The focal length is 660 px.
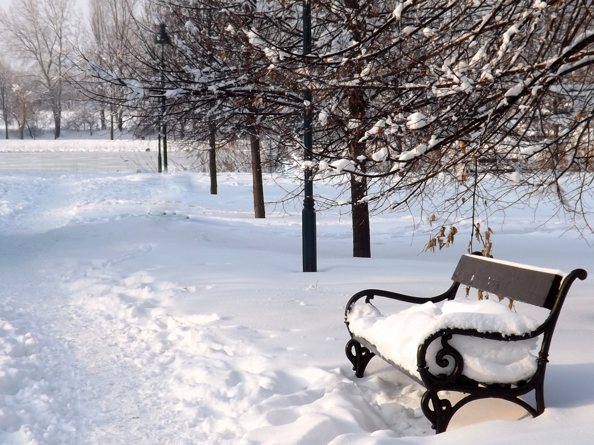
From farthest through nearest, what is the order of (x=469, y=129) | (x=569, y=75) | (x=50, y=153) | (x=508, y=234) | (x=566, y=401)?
(x=50, y=153)
(x=508, y=234)
(x=569, y=75)
(x=469, y=129)
(x=566, y=401)

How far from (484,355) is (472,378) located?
14cm

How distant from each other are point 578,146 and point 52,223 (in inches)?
463

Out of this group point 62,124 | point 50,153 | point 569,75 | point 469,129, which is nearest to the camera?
point 469,129

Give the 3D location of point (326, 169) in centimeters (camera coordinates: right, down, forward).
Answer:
(27, -49, 602)

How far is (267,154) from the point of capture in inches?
602

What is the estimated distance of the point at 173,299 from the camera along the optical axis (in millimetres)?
6901

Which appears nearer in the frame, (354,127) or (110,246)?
(354,127)

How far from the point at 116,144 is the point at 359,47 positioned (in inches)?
2077

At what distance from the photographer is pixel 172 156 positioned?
42.6 meters

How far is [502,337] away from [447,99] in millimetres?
2521

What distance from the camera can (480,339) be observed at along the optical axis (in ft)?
11.5

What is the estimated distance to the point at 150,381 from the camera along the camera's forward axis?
4.58 meters

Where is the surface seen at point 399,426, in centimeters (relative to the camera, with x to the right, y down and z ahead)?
(57, 113, 372)

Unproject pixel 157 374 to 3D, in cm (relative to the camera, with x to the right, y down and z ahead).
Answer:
(-96, 105, 472)

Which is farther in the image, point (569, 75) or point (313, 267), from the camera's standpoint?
point (313, 267)

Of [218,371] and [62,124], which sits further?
[62,124]

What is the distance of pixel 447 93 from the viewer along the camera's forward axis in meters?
5.06

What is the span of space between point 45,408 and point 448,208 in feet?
13.5

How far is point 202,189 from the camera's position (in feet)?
83.8

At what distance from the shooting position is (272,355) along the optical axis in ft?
15.9

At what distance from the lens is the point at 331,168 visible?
5699mm

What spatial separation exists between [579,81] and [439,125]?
90.6 inches
